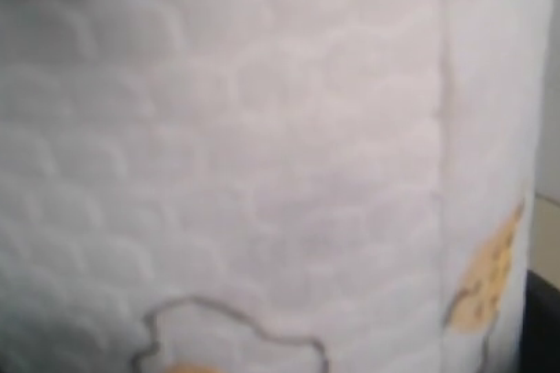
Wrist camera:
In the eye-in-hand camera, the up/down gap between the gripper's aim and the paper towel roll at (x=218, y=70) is 0.06 metres up.
